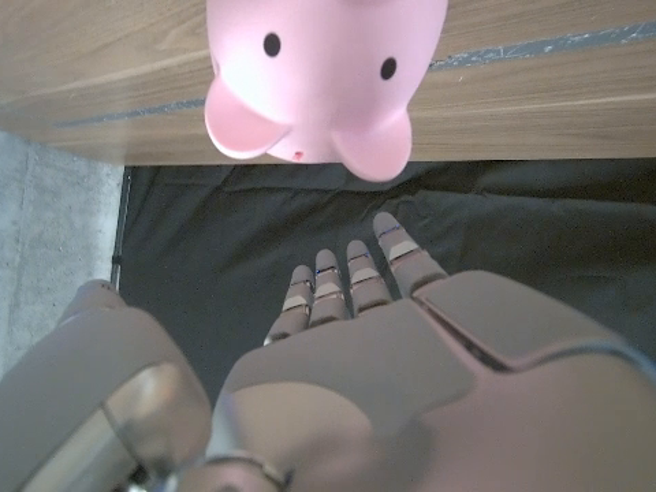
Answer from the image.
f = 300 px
1. Checking: how far is the spot at pixel (167, 286) from my camera right now? (Unit: cm) Answer in JSON.
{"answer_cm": 72.0}
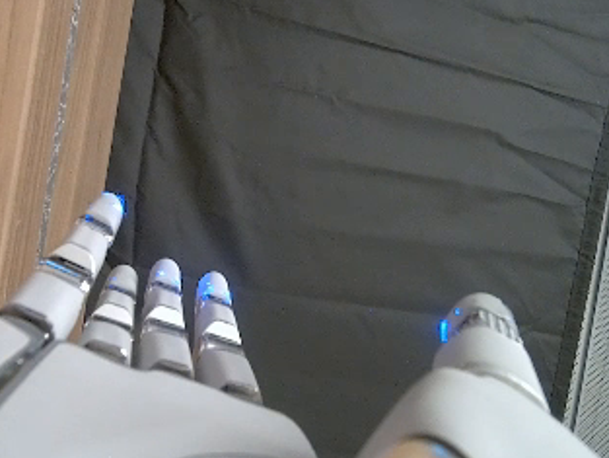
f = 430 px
2. Checking: how far is the spot at pixel (358, 92) from my camera right now? (Unit: cm) Answer in JSON.
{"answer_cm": 70.9}
